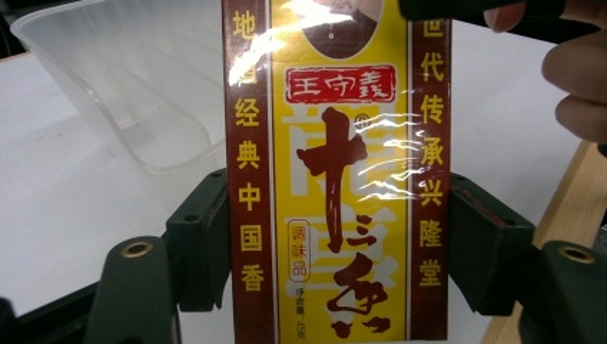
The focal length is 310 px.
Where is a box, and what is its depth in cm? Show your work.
Pixel: (338, 69)
Opposite edges: (228, 171), (448, 171)
Apparent size = 448 − 228 = 220 px
Physical size ≈ 5.4 cm
Depth = focal length × physical size ÷ apparent size = 310 × 5.4 ÷ 220 = 7.6 cm
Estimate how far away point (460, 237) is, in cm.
7.3
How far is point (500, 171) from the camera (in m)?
0.230
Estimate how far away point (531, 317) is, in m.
0.061
